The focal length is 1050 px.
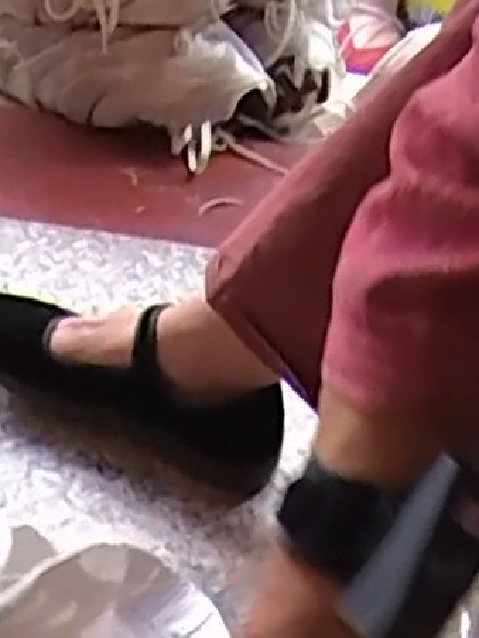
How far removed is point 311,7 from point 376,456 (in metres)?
0.896

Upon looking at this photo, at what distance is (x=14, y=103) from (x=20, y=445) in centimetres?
53.3

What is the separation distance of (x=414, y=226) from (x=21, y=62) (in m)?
0.833

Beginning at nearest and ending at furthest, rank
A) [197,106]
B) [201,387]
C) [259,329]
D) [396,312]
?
[396,312], [259,329], [201,387], [197,106]

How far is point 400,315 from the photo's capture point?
374 millimetres

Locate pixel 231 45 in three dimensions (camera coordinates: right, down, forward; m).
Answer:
(-0.009, -0.281, 1.074)

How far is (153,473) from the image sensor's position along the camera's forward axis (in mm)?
709

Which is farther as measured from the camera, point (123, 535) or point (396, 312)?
point (123, 535)

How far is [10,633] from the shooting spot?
19.62 inches

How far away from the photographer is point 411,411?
14.98 inches

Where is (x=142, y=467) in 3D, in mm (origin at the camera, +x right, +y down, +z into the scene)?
(-66, 101, 710)

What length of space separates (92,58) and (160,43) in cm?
7.1

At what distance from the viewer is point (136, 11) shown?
3.344 ft

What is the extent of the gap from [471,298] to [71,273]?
56.8 cm

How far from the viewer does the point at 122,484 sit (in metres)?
0.694

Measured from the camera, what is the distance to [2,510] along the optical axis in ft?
2.167

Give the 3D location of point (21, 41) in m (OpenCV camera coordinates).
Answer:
(-0.236, -0.301, 1.116)

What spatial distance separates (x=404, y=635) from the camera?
0.350m

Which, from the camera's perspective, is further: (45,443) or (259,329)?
(45,443)

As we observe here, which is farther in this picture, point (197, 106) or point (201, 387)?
point (197, 106)

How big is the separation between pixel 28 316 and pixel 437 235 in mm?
428

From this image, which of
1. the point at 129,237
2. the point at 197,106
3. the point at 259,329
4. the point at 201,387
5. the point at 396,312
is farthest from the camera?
the point at 197,106

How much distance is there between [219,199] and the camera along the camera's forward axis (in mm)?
1016
